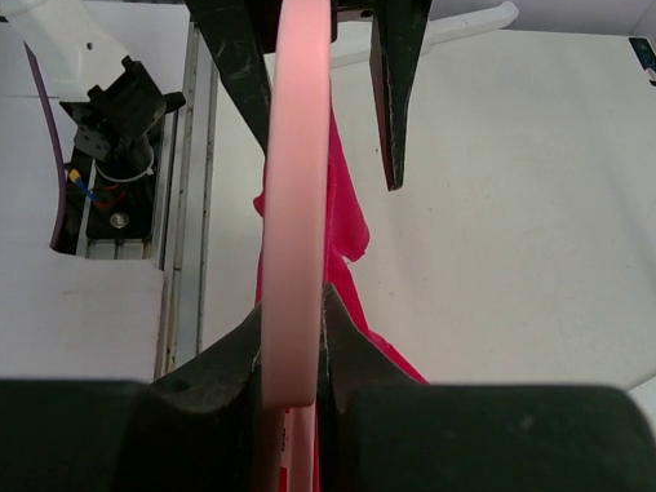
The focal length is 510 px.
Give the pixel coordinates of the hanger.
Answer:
(297, 151)

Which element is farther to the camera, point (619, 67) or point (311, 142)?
point (619, 67)

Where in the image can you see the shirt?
(346,203)

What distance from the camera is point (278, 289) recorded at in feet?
0.230

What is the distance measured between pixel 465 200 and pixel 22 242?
513 mm

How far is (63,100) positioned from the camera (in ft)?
1.508

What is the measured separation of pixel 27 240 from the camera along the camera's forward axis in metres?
0.542

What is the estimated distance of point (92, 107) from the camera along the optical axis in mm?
456

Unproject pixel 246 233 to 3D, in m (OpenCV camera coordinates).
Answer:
(-0.093, -0.015, 0.575)

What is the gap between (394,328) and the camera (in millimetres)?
542

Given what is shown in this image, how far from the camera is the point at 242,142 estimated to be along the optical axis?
2.083ft

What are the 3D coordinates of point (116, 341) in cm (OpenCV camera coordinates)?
(-21.0, 9.5, 50.2)

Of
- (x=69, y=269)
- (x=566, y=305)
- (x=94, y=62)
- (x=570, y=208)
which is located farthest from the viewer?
(x=570, y=208)

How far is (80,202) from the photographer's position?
0.563m

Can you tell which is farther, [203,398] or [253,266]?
[253,266]

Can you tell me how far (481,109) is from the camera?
711mm

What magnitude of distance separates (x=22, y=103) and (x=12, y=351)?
32.5cm

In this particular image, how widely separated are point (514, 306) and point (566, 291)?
0.232 feet

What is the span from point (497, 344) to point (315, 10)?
0.521m
